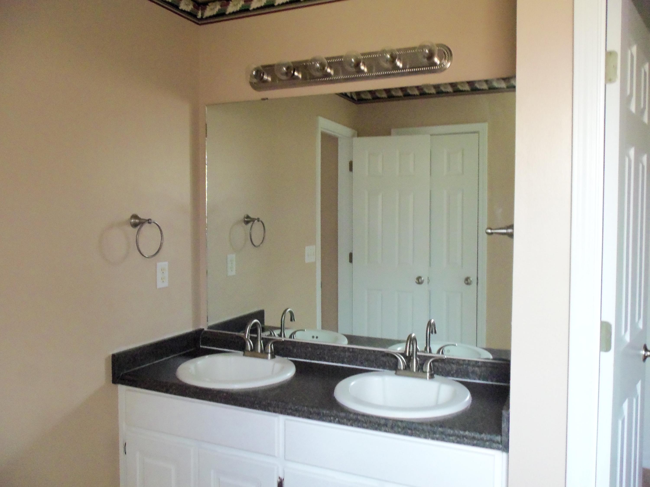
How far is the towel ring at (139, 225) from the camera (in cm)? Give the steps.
Opposite edges: (135, 213), (148, 258)
Real size ≈ 19.3 cm
Apparent size = √((148 - 135)² + (258 - 213)²) = 47 px
Focal length ≈ 540 px
Depth = focal length × real size / apparent size = 540 × 19.3 / 47 = 221.7 cm
